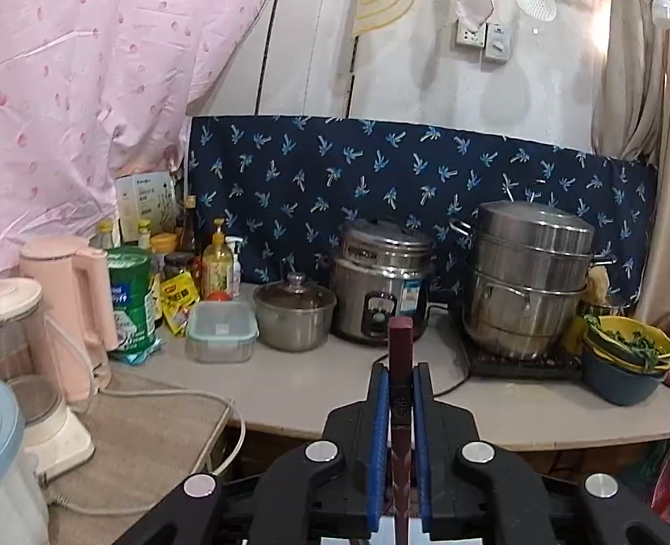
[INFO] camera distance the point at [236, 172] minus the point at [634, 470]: 0.40 m
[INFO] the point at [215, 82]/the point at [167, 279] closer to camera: The point at [167, 279]
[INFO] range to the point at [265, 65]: 1.14 m
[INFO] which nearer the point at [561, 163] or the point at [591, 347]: The point at [591, 347]
